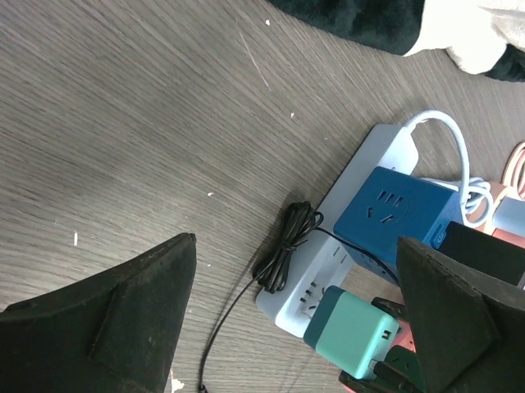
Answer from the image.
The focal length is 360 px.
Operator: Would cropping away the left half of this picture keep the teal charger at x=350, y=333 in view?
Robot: yes
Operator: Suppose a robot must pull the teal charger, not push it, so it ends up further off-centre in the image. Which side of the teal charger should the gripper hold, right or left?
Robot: right
